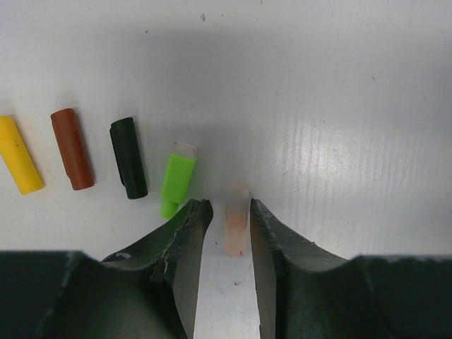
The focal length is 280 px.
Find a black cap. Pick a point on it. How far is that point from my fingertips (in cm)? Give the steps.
Where the fingertips would meet: at (226, 205), depth ≈ 14.9 cm
Black cap: at (123, 133), depth ≈ 13.8 cm
Forward = object depth - fingertip depth = 13.8 - 14.9 = -1.1 cm
Right of the fingertips ≈ -5.1 cm
Down from the fingertips ≈ -3.7 cm
Straight-line distance = √(forward² + right² + down²) = √((-1.1)² + (-5.1)² + (-3.7)²) = 6.4 cm
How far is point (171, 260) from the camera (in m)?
0.071
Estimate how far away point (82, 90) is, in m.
0.145
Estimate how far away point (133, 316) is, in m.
0.052
